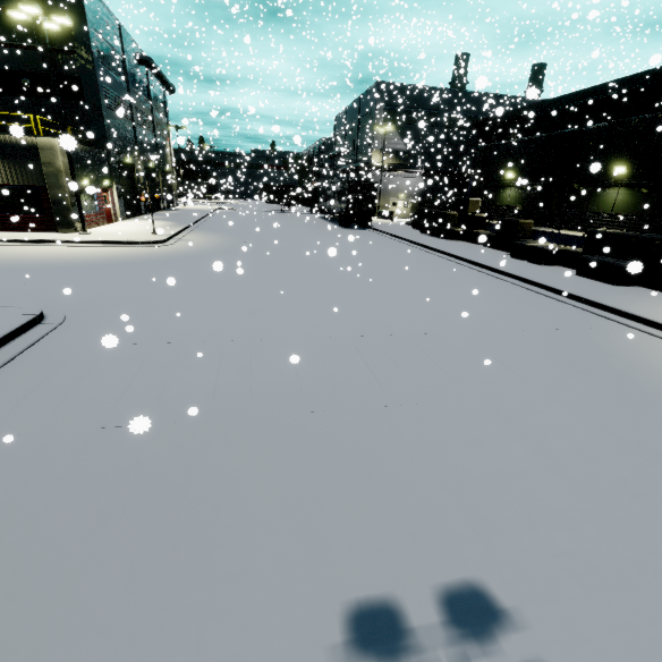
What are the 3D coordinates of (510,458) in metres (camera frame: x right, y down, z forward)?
(2.34, 1.67, 4.68)

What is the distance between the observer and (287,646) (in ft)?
8.56

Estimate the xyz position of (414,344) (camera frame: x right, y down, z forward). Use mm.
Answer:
(1893, 307, 8237)

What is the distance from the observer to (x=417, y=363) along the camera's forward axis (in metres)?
7.28

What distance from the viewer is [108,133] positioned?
88.5 ft

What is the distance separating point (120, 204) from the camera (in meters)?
28.8

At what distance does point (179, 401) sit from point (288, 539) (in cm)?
305

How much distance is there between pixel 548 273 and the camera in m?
15.5

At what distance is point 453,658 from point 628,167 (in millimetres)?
21656

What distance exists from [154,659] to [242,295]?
9.66 m

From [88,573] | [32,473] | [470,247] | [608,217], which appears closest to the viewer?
[88,573]

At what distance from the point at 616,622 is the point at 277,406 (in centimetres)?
433

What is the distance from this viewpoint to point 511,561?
10.9 ft

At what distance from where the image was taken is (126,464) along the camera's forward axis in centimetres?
429

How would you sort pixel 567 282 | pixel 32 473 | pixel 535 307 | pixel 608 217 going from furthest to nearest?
pixel 608 217, pixel 567 282, pixel 535 307, pixel 32 473

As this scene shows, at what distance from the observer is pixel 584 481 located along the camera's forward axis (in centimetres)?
434

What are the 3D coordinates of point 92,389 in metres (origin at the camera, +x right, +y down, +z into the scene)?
(-3.85, 0.95, 5.83)

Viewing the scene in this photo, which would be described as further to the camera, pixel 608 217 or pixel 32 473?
pixel 608 217

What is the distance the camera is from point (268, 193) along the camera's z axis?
168 feet

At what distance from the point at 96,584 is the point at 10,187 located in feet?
83.6

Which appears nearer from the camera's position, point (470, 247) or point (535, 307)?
point (535, 307)

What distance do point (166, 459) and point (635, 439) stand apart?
6462 mm

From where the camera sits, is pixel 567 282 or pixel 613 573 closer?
pixel 613 573
